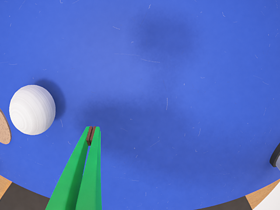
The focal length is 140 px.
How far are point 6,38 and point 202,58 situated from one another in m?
0.257

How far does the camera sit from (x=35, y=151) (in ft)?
0.585

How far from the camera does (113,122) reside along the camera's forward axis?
0.522 ft

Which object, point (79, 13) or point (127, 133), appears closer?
point (79, 13)

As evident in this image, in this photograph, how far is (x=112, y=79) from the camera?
14.0cm

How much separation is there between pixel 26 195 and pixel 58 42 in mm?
759

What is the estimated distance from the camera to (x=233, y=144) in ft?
0.605

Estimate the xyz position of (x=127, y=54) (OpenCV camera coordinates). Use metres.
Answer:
(-0.011, -0.051, 0.130)

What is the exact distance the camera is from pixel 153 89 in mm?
145

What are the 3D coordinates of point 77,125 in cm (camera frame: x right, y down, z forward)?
(-7.9, 2.7, 16.0)

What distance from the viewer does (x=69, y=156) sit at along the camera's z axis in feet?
0.593

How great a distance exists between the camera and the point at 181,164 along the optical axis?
0.192 meters

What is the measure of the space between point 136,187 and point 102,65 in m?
0.204

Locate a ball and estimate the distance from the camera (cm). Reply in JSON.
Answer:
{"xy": [32, 109], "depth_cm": 9.9}

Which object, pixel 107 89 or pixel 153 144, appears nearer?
pixel 107 89

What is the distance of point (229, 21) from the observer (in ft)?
0.381

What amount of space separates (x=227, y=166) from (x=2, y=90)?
411 millimetres

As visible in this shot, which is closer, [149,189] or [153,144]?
[153,144]
